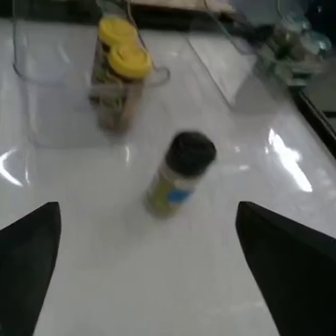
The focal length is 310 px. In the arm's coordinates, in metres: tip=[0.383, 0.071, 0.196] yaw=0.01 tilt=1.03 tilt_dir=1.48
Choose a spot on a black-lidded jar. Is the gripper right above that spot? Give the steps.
Black-lidded jar: pixel (180, 173)
Spot straight below the gripper: (99, 329)
Offset right in the image: about 0.060 m
Offset up in the image: about 0.120 m
Image right, in the arm's axes = (cos(yaw), sin(yaw)) = (cos(0.01), sin(0.01)) = (1.000, 0.010)
Image up, in the arm's axes = (-sin(yaw), cos(yaw)) = (-0.010, 1.000)
Move = offset right * image right + offset up * image up = 0.060 * (1.000, 0.010) + 0.120 * (-0.010, 1.000) = (0.059, 0.121) m
Target = tip + move = (0.383, 0.071) + (0.059, 0.121) = (0.442, 0.192) m
Distance to move = sqrt(0.059^2 + 0.121^2) = 0.135 m
Lined up (within 0.02 m)? 0.135 >= 0.02, so no
